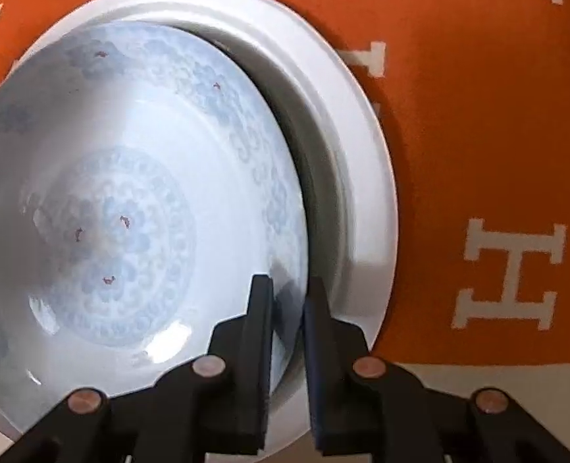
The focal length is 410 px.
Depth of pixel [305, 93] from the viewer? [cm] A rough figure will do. Looks like 14 centimetres.
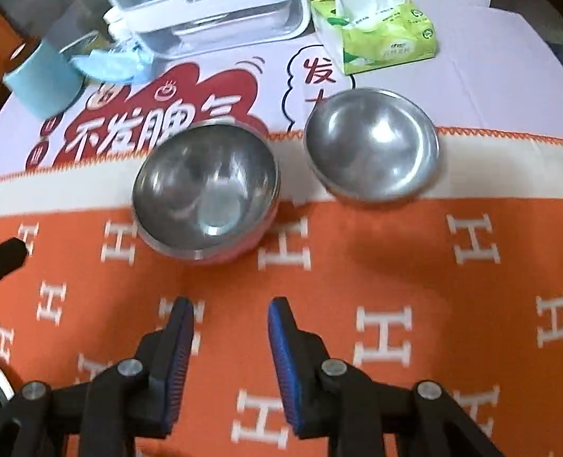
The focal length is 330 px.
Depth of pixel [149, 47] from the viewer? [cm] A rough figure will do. Looks like 39 centimetres.
